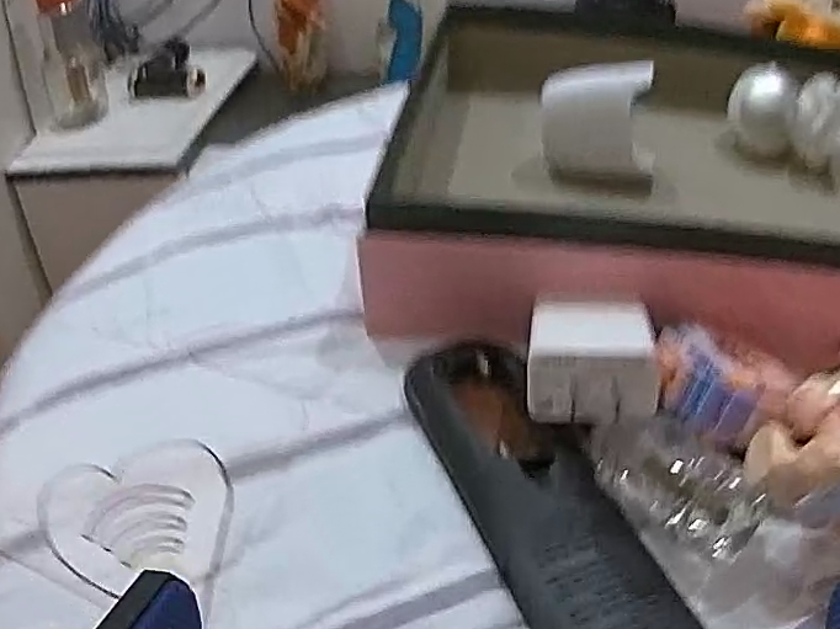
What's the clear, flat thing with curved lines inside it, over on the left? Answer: A transparent heart shape
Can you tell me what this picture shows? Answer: A slightly blurry view of a cluttered table with a striped white cover, holding a dark-rimmed pink box and various small items.
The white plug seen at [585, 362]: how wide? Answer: around 1.6 in
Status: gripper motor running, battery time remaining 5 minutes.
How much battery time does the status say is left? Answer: 5 minutes
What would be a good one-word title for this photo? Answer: Clutter
